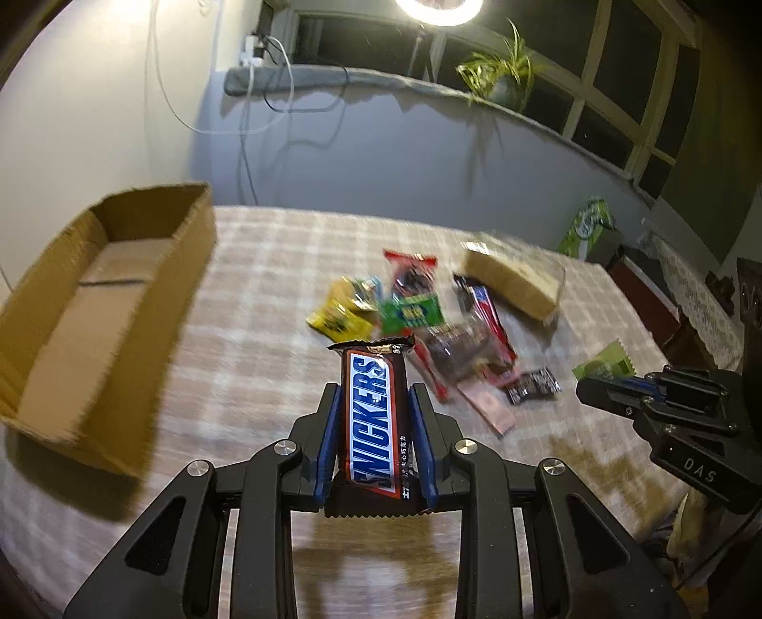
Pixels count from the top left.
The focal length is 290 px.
Looking at this photo, what's the depth of the green wrapper? Use a full sentence.
Seen from the camera, the green wrapper lies at a depth of 133 millimeters.

Which of these two is further from the camera: the red-ended packet @ <411, 274>, the small black packet @ <531, 386>? Use a full sentence.
Depth comparison of the red-ended packet @ <411, 274> and the small black packet @ <531, 386>: the farther is the red-ended packet.

Grasp planning: width of the green packet @ <411, 312>? Use a full sentence.
The estimated width of the green packet @ <411, 312> is 24 millimeters.

closer one? the potted plant / the pink sachet
Use a full sentence.
Between the pink sachet and the potted plant, the nearer to the camera turns out to be the pink sachet.

The length of the green packet @ <411, 312> is what? Use a full sentence.
The estimated length of the green packet @ <411, 312> is 47 millimeters.

